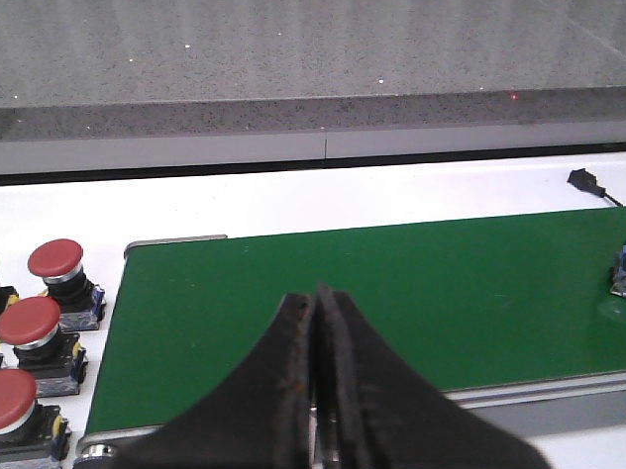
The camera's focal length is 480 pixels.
At what distance from the camera does the spot at (530, 375) appear?
[1] 302 millimetres
[2] 1024 millimetres
[3] 556 millimetres
1

Looking at this photo, what's the depth of the spot at (401, 419)?
[1] 40 millimetres
[2] 66 millimetres
2

What distance is the spot at (77, 311) from the camera at?
[1] 392 millimetres
[2] 234 millimetres
1

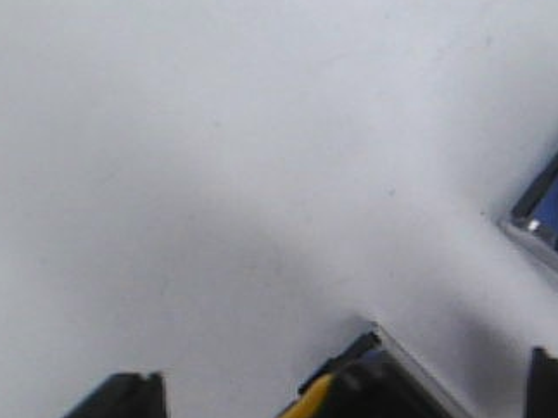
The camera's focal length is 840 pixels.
At what distance from the camera does the spot at (398, 97) appear?
[1] 277 millimetres
[2] 162 millimetres
2

Looking at this photo, what's the depth of the spot at (2, 211)?
[1] 161 millimetres
[2] 331 millimetres
1

What distance is the spot at (128, 270) from the camera at?
[1] 162 millimetres
[2] 324 millimetres
1

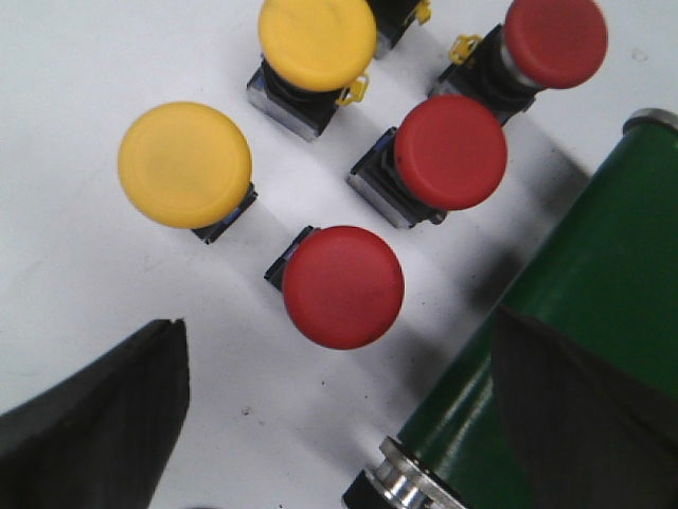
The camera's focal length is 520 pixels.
At what distance from the camera does the spot at (57, 472) appear?
[1] 184 millimetres
[2] 40 millimetres
[3] 67 millimetres
[4] 111 millimetres
3

Looking at this photo, what's the depth of the spot at (446, 361)?
[1] 476 millimetres
[2] 241 millimetres
2

What distance is the spot at (264, 225) from the camera at?
[1] 88 millimetres
[2] 231 millimetres
[3] 374 millimetres
[4] 142 millimetres
2

